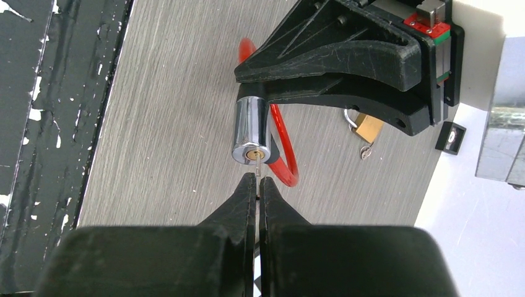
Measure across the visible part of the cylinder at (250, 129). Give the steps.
Physical size ≈ 2.2 cm
Opposite edges: (235, 128), (269, 131)
Apparent size = √((269 − 235)² + (131 − 128)²) = 34 px
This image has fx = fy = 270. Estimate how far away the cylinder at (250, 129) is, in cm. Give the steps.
Distance from the camera = focal length × physical size / apparent size = 270 × 2.2 / 34 = 17.5 cm
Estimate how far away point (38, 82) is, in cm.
26.9
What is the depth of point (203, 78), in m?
0.35
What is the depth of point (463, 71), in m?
0.13
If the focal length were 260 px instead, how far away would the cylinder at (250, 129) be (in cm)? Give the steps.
Distance from the camera = focal length × physical size / apparent size = 260 × 2.2 / 34 = 16.8 cm
